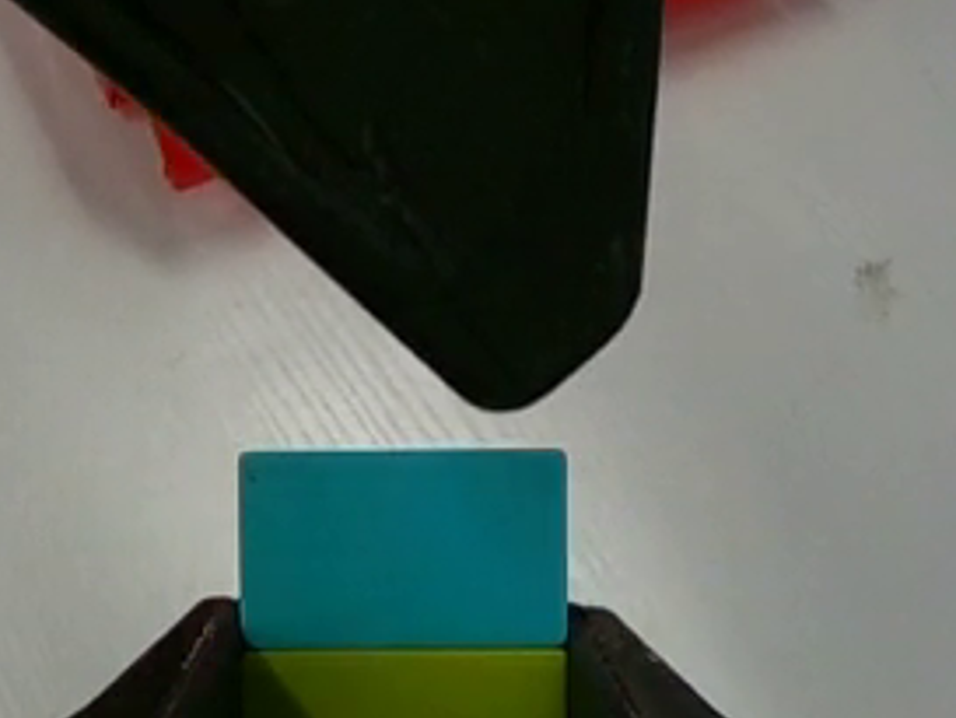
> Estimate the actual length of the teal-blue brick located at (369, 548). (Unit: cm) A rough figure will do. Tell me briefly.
The span of the teal-blue brick located at (369, 548) along its longest direction is 3 cm.
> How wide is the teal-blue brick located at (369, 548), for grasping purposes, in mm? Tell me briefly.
To fit around the teal-blue brick located at (369, 548), the fingers should spread 18 mm.
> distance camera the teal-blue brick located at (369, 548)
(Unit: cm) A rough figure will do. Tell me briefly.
The teal-blue brick located at (369, 548) appears at a camera distance of 13 cm.
